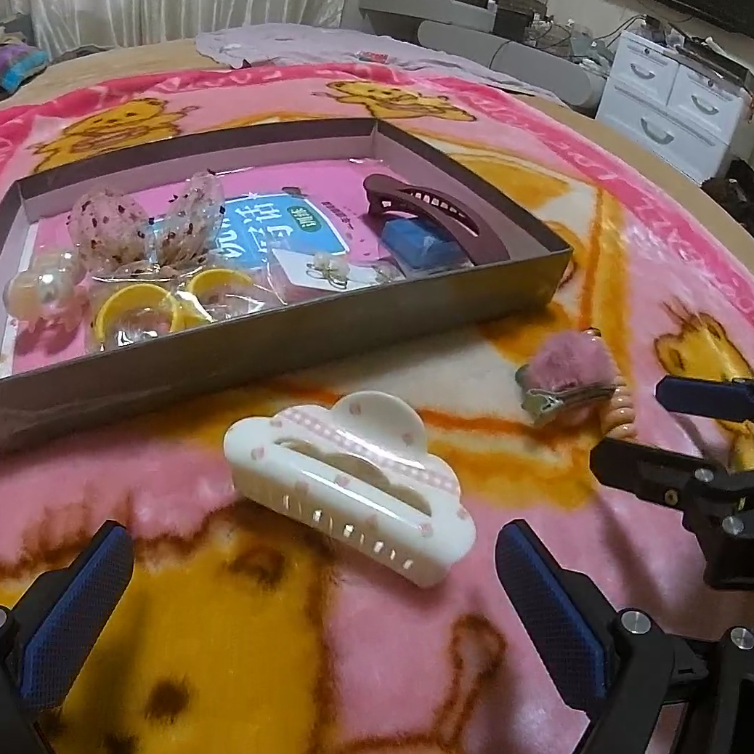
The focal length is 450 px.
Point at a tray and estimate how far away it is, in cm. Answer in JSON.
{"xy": [240, 356], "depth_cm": 16.5}
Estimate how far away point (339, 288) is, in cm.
18.6
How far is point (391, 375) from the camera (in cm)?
18.7
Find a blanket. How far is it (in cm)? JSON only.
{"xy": [385, 704], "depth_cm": 10.4}
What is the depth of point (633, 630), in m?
0.060
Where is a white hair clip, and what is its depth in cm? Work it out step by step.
Location: (349, 483)
Edges: (263, 417), (475, 526)
Size in pixels = sqrt((475 - 263)^2 + (526 - 417)^2) = 238 px
Real size ≈ 7.0 cm
Depth = focal length * real size / size in pixels = 450 * 7.0 / 238 = 13.2 cm
